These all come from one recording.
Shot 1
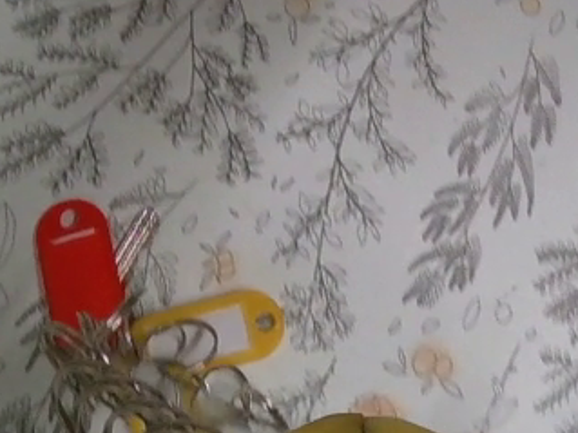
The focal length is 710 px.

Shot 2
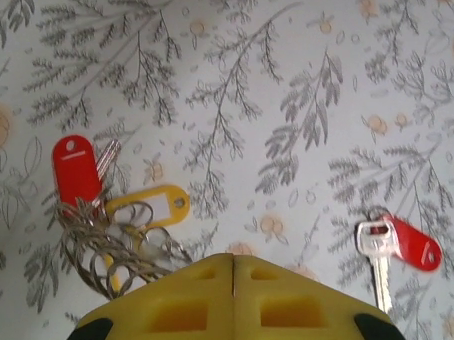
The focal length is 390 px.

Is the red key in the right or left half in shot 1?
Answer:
left
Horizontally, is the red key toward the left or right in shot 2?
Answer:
left
